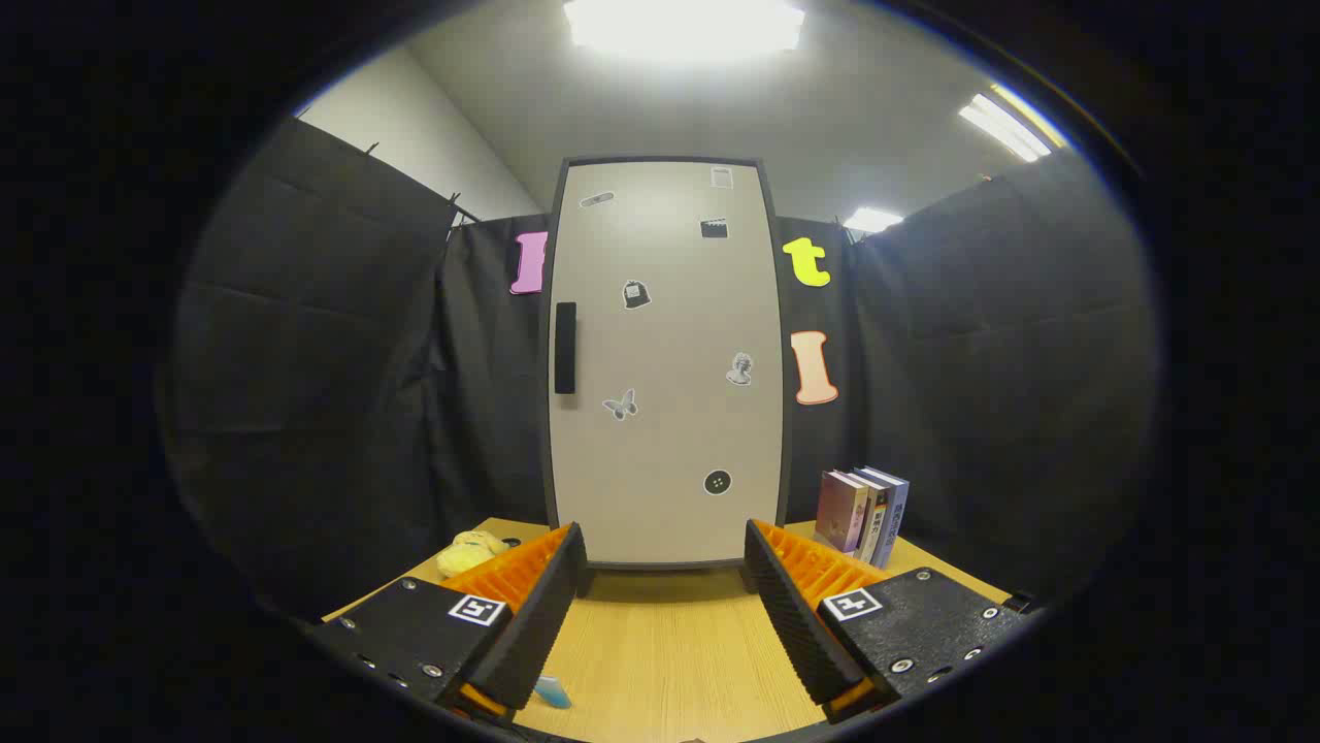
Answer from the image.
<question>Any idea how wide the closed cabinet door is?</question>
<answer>33.3 centimetres.</answer>
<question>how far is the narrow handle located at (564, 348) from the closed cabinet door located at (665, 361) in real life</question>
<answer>14.0 centimetres.</answer>
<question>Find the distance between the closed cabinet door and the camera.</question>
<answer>45.8 centimetres.</answer>
